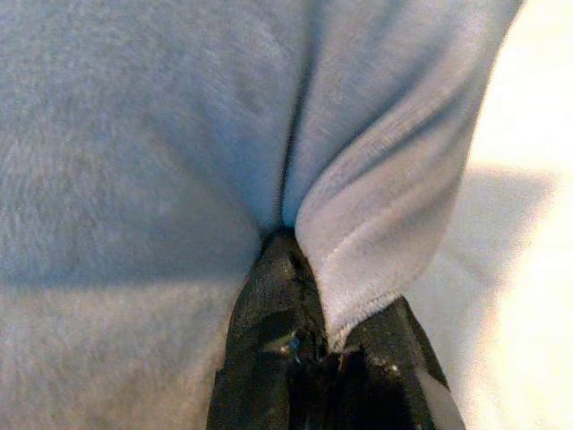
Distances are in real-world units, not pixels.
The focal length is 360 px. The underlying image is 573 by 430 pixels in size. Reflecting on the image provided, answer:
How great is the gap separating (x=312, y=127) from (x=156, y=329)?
5.3 cm

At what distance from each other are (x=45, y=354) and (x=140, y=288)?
1.9 centimetres

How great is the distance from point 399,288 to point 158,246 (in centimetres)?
4.8

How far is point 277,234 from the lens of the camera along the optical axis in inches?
3.30

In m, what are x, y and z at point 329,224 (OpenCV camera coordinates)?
(0.009, 0.002, 0.077)

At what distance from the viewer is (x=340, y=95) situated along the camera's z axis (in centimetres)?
8.1

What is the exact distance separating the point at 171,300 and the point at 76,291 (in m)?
0.02

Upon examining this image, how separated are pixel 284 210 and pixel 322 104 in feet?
0.09

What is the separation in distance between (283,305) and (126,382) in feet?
0.11

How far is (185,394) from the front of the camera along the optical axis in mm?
70

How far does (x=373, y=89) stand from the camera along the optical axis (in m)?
0.08

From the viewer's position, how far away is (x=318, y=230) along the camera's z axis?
0.08 metres

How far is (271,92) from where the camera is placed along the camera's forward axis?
0.08 metres

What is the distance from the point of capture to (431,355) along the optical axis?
0.213 feet

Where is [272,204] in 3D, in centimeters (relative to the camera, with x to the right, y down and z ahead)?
(-0.3, -0.2, 8.6)

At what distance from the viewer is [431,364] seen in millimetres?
63

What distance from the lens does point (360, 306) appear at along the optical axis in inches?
2.72

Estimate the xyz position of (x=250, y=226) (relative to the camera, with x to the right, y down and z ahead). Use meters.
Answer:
(-0.009, 0.003, 0.085)
